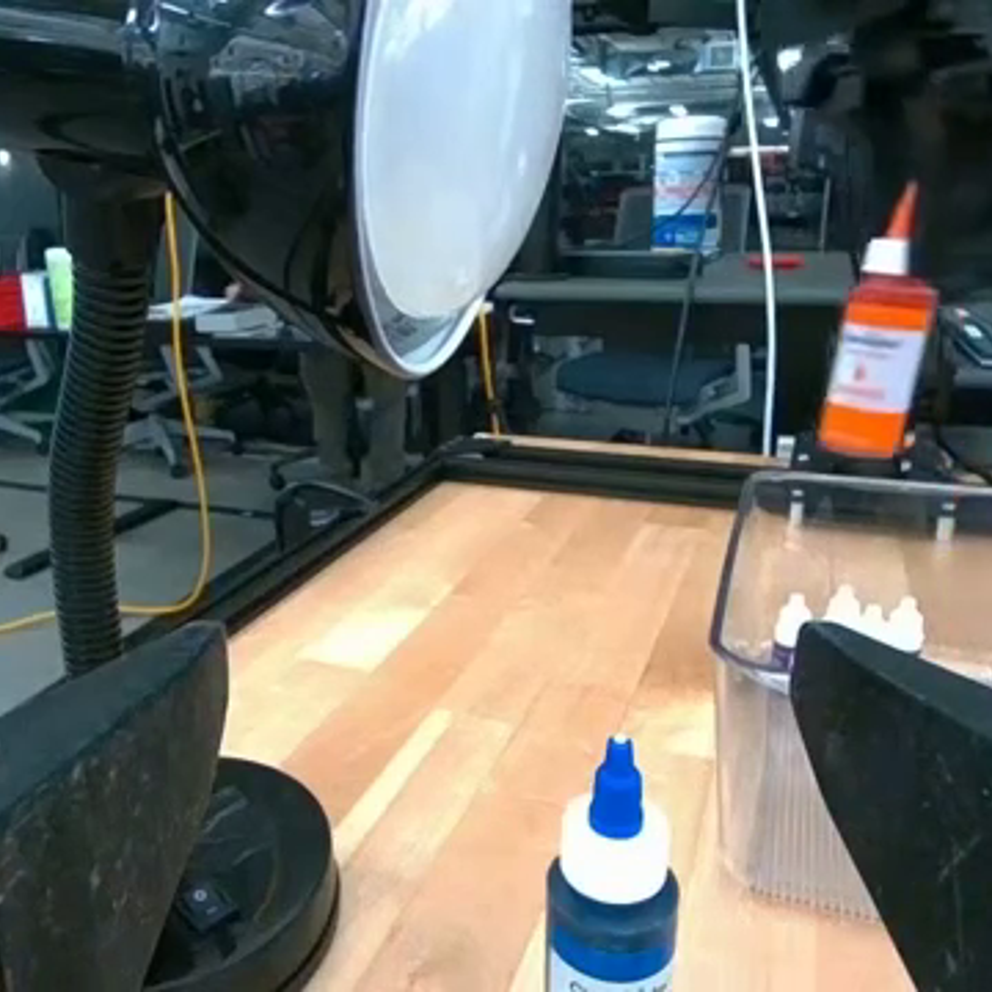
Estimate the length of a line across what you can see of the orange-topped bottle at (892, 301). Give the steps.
Actual size ≈ 11.4 cm
Opposite edges: (855, 455), (914, 214)
Apparent size = √((914 - 855)² + (455 - 214)²) = 248 px
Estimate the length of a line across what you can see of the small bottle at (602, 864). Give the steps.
Actual size ≈ 2.8 cm
Opposite edges: (555, 862), (668, 867)
Apparent size = √((668 - 555)² + (867 - 862)²) = 113 px
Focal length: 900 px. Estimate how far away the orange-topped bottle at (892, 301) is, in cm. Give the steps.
Depth = focal length × actual size / apparent size = 900 × 11.4 / 248 = 41.4 cm
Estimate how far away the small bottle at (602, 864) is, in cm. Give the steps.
Depth = focal length × actual size / apparent size = 900 × 2.8 / 113 = 22.3 cm
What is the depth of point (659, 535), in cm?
67.9
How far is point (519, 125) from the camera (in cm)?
20.7
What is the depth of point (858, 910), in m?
0.314
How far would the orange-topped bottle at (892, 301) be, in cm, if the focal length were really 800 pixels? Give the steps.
Depth = focal length × actual size / apparent size = 800 × 11.4 / 248 = 36.8 cm
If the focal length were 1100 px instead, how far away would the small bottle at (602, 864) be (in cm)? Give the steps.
Depth = focal length × actual size / apparent size = 1100 × 2.8 / 113 = 27.3 cm
